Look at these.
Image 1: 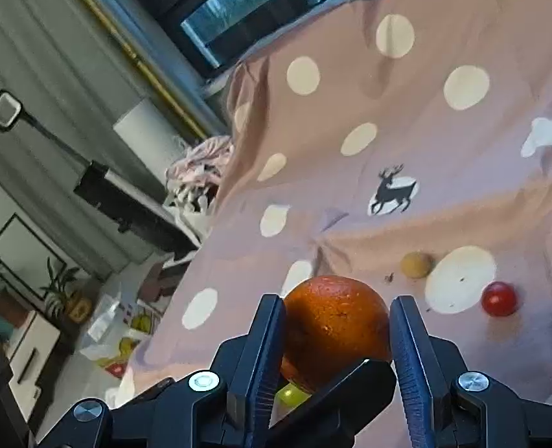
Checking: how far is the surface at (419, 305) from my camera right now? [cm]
33 cm
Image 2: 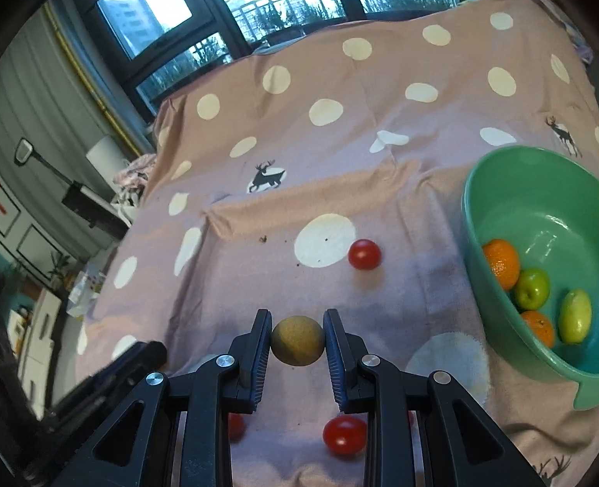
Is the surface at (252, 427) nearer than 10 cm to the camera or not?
No
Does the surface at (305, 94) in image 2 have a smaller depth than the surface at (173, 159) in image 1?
Yes
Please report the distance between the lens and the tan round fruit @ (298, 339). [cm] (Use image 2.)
10 cm
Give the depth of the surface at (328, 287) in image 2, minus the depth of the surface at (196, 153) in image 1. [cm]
-70 cm
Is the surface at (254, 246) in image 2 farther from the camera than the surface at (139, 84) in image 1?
No
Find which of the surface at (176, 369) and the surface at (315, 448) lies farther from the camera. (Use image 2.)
The surface at (176, 369)
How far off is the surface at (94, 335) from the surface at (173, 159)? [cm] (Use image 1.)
61 cm
